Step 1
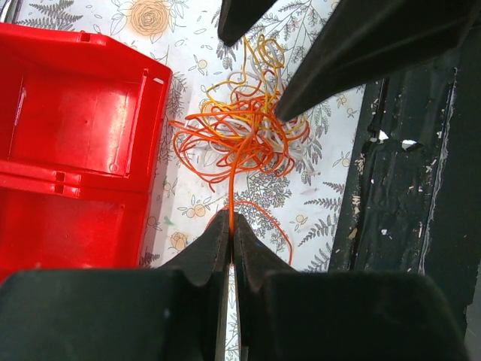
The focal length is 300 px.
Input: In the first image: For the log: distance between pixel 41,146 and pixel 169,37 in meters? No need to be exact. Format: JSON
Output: {"value_m": 0.18}
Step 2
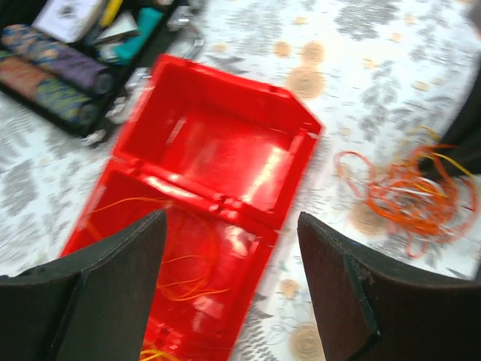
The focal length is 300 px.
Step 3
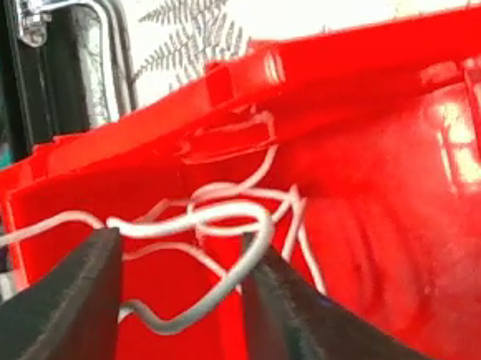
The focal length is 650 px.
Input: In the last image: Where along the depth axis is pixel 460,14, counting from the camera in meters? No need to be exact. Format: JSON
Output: {"value_m": 0.13}
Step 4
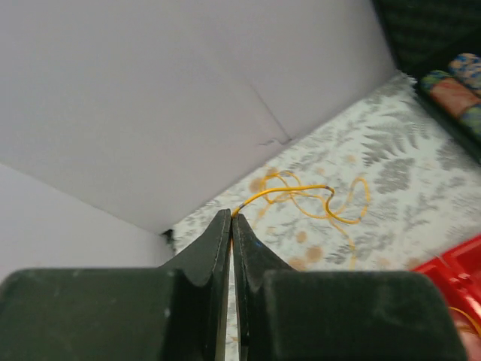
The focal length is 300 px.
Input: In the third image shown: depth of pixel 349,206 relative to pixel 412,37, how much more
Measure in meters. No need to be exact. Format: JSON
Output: {"value_m": 0.08}
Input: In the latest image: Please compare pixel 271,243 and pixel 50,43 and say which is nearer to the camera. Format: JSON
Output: {"value": "pixel 50,43"}
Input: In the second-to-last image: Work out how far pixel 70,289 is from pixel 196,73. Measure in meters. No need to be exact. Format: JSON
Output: {"value_m": 0.17}
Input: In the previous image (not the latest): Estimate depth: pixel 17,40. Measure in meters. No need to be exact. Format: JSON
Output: {"value_m": 0.29}
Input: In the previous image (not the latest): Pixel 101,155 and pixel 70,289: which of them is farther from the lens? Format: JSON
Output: {"value": "pixel 101,155"}
